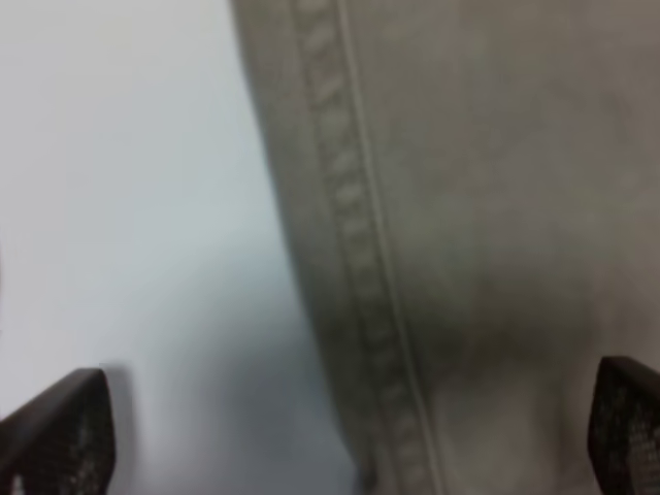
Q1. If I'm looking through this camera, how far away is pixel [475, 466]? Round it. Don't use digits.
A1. five inches

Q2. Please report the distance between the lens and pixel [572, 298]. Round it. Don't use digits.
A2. five inches

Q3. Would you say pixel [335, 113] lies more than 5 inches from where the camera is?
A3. no

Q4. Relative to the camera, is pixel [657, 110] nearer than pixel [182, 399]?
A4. yes

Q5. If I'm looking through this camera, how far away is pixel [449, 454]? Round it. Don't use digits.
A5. five inches

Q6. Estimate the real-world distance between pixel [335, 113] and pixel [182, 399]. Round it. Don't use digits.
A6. three inches

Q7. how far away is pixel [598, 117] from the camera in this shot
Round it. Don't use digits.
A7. four inches

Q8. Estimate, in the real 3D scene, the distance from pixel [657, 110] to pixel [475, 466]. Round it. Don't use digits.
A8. three inches

